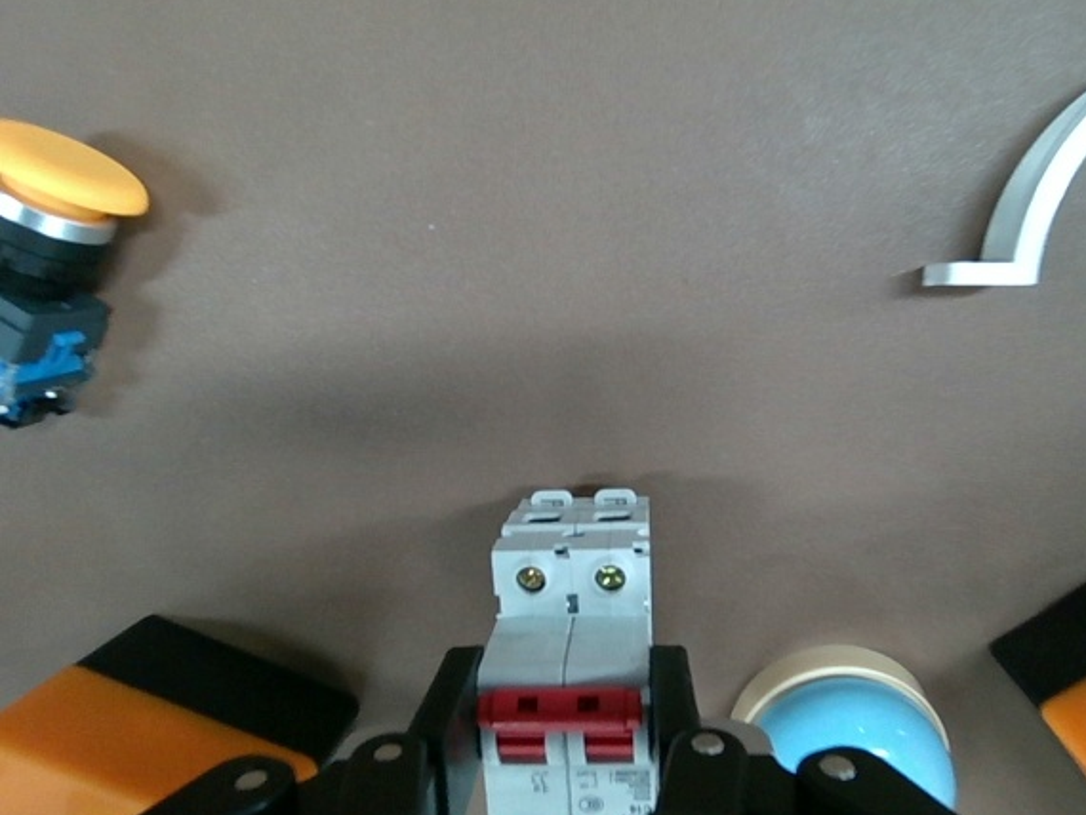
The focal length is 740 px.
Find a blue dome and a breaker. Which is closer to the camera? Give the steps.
Blue dome: at (848, 720), depth ≈ 19.7 cm
Breaker: at (570, 579), depth ≈ 16.3 cm
Compare the depths: 16.3 < 19.7
Closer to the camera: breaker
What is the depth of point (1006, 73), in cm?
18.9
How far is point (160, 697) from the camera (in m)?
0.21
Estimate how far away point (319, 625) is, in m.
0.23
